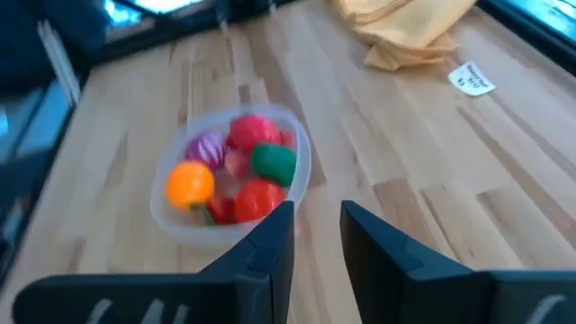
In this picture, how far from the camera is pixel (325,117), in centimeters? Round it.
39 cm.

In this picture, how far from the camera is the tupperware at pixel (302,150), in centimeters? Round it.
34 cm.

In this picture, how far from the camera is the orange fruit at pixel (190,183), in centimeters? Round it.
31 cm.

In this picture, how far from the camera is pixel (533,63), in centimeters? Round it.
37 cm.

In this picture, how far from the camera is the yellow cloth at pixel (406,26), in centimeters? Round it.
45 cm.

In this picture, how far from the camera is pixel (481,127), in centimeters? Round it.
33 cm.

